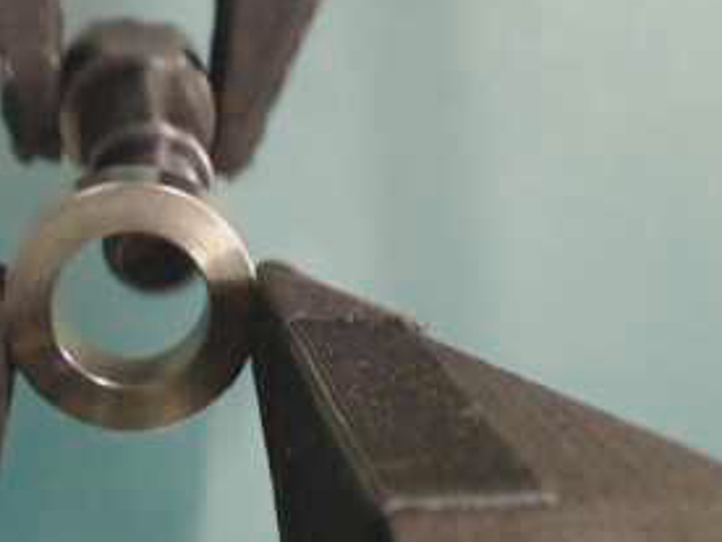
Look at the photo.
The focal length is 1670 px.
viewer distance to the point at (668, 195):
11.6 inches
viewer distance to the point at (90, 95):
6.4 inches
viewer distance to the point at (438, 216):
10.9 inches
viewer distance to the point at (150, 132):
6.1 inches
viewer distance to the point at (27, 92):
6.5 inches
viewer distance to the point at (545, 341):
10.7 inches
